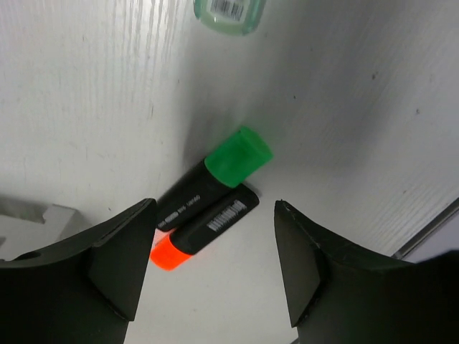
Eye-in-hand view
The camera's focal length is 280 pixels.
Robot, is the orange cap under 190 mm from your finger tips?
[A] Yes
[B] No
[A]
